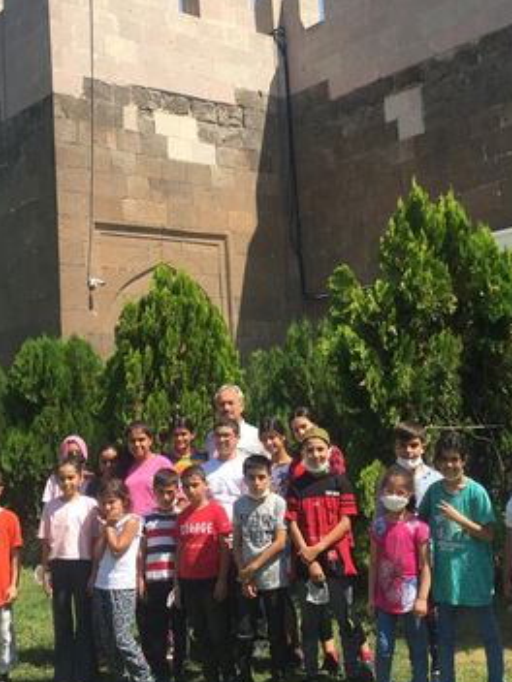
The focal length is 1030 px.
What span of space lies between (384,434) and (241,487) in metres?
1.39

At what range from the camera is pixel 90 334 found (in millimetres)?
11732

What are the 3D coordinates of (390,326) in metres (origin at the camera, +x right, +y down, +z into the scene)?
(0.96, -0.10, 7.27)

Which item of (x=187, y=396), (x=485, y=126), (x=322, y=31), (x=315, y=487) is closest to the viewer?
(x=315, y=487)

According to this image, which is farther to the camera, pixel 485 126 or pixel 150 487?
pixel 485 126

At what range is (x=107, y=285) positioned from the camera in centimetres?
1202

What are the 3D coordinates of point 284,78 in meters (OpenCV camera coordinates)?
(0.39, -3.67, 14.13)

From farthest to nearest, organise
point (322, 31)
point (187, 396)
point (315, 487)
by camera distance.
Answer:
point (322, 31), point (187, 396), point (315, 487)

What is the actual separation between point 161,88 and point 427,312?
6.68 metres

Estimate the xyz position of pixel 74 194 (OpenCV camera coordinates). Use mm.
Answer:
(-2099, -1696, 11827)

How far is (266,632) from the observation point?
6494mm

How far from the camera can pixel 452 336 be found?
7.28m

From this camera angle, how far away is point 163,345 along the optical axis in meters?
9.76

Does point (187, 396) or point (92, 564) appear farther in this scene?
point (187, 396)

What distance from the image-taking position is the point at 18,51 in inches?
491

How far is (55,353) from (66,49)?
3.69 m

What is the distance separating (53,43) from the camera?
38.9 ft

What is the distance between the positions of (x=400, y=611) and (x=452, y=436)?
186 centimetres

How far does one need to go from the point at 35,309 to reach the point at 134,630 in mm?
6661

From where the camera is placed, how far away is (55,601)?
6.15m

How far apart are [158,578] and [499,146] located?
7.09 metres

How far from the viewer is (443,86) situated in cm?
1206

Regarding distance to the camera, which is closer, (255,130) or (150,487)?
(150,487)
